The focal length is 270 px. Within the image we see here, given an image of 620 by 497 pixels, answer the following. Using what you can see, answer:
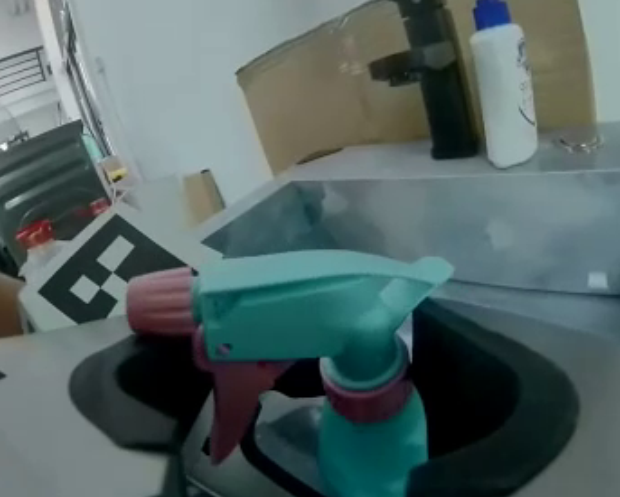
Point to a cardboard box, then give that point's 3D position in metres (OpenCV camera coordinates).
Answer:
(319, 98), at (0.016, -0.256, 0.421)

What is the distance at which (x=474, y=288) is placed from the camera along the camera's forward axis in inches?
11.02

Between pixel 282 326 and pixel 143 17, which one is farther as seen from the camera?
pixel 143 17

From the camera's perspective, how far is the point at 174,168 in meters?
1.102

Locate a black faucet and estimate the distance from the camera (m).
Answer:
(425, 67), 0.136 m

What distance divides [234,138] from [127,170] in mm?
1511

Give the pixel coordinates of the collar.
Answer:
[364, 398]

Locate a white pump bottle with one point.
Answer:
(507,87)

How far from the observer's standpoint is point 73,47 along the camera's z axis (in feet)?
7.563

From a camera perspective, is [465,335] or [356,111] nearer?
[465,335]

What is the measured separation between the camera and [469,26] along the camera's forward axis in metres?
0.215

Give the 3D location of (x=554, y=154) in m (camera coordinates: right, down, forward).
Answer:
(0.218, -0.068, 0.184)

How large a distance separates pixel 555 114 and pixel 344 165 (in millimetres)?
268

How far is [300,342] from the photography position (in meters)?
0.085

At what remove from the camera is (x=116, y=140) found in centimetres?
151.6

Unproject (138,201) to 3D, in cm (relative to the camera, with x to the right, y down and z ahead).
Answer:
(-64.1, -14.4, 91.9)

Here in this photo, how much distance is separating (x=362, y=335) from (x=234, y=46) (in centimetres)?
63.7

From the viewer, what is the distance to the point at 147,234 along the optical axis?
0.407ft

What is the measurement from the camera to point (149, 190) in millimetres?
937

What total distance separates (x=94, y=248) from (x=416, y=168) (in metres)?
0.272

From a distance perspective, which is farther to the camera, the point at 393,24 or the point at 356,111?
the point at 356,111
